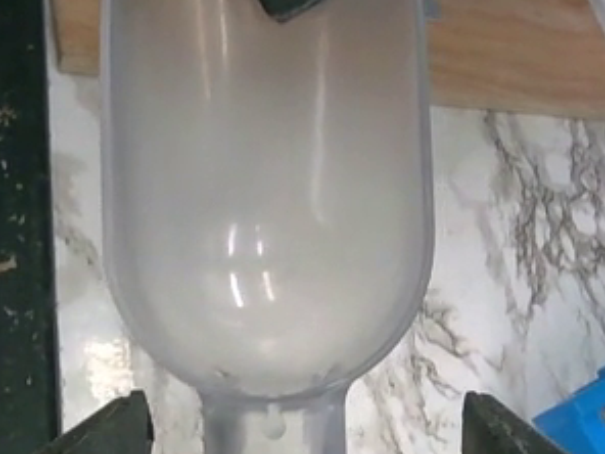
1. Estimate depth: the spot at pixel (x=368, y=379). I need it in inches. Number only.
16.9
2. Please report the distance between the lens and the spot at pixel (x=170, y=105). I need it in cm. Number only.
15.1
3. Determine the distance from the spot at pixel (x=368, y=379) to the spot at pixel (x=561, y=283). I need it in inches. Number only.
6.7
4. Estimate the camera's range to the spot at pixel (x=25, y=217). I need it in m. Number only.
0.417
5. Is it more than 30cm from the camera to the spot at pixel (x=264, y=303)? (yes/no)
no
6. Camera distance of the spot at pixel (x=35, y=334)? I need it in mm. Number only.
381
